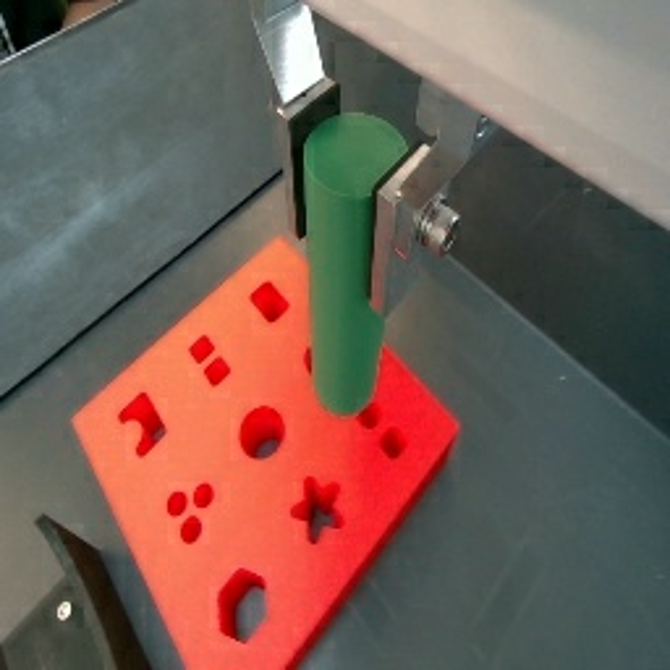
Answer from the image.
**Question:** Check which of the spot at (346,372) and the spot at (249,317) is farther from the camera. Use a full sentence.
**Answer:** Of the spot at (346,372) and the spot at (249,317), the one farther from the camera is the spot at (249,317).

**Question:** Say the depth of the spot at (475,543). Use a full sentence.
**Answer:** The z-distance from the camera to the spot at (475,543) is 329 mm.

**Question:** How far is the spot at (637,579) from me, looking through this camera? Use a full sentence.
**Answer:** The distance between the lens and the spot at (637,579) is 313 mm.

